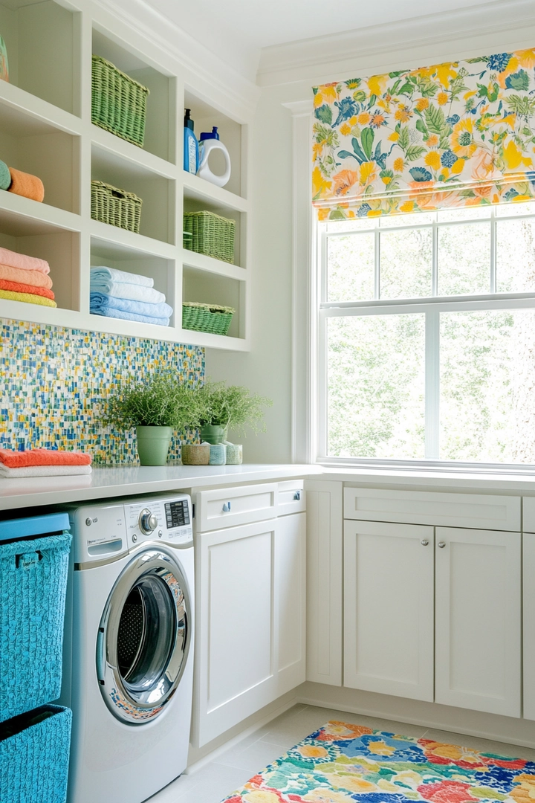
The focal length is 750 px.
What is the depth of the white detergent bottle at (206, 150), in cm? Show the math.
Edges: (216, 126), (213, 183)
Actual size: about 25.1 cm
Apparent size = sqrt((216 - 213)^2 + (183 - 126)^2) = 57 px
Distance = focal length * actual size / apparent size = 750 * 25.1 / 57 = 330.3 cm
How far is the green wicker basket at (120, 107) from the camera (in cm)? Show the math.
Edges: (93, 55), (142, 147)
Actual size: about 37.7 cm
Apparent size = sqrt((142 - 93)^2 + (147 - 55)^2) = 104 px
Distance = focal length * actual size / apparent size = 750 * 37.7 / 104 = 271.9 cm
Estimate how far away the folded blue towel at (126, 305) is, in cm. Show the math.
Edges: (89, 299), (172, 312)
Actual size: about 31.3 cm
Apparent size = sqrt((172 - 89)^2 + (312 - 299)^2) = 84 px
Distance = focal length * actual size / apparent size = 750 * 31.3 / 84 = 279.5 cm
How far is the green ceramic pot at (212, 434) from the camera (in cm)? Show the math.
Edges: (199, 434), (227, 434)
Actual size: about 12.0 cm
Apparent size = 227 - 199 = 28 px
Distance = focal length * actual size / apparent size = 750 * 12.0 / 28 = 321.4 cm
